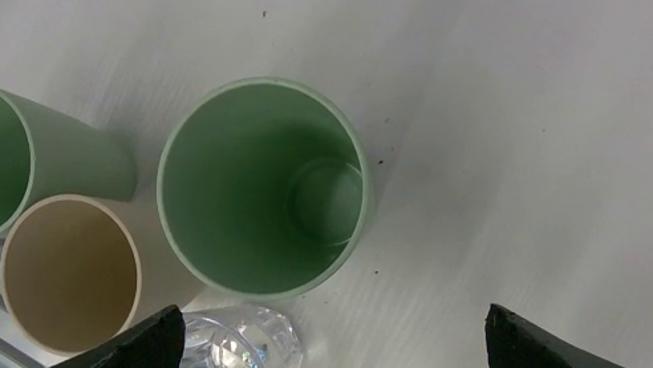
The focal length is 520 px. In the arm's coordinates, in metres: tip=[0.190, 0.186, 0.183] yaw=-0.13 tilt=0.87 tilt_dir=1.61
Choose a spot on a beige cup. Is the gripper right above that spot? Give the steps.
Beige cup: pixel (92, 266)
Going straight down, the gripper lands at: (391, 274)
Gap right in the image ~ -0.171 m
Gap up in the image ~ 0.008 m
Image right, in the arm's axes = (cos(yaw), sin(yaw)) = (cos(-0.13), sin(-0.13)) = (0.992, -0.130)
Image up, in the arm's axes = (-sin(yaw), cos(yaw)) = (0.130, 0.992)
Move = gap right * image right + gap up * image up = -0.171 * (0.992, -0.130) + 0.008 * (0.130, 0.992) = (-0.169, 0.030) m
Goal = tip + move = (0.190, 0.186) + (-0.169, 0.030) = (0.021, 0.216) m
Length of the move = sqrt((-0.169)**2 + 0.030**2) = 0.172 m
Lined up (within 0.02 m)? 0.172 >= 0.02, so no
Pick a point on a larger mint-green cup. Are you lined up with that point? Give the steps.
Larger mint-green cup: pixel (266, 186)
Going straight down, the gripper lands at: (391, 274)
Gap right in the image ~ -0.067 m
Gap up in the image ~ 0.053 m
Image right, in the arm's axes = (cos(yaw), sin(yaw)) = (cos(-0.13), sin(-0.13)) = (0.992, -0.130)
Image up, in the arm's axes = (-sin(yaw), cos(yaw)) = (0.130, 0.992)
Move = gap right * image right + gap up * image up = -0.067 * (0.992, -0.130) + 0.053 * (0.130, 0.992) = (-0.060, 0.061) m
Goal = tip + move = (0.190, 0.186) + (-0.060, 0.061) = (0.130, 0.247) m
Length of the move = sqrt((-0.060)**2 + 0.061**2) = 0.086 m
Lined up (within 0.02 m)? 0.086 >= 0.02, so no
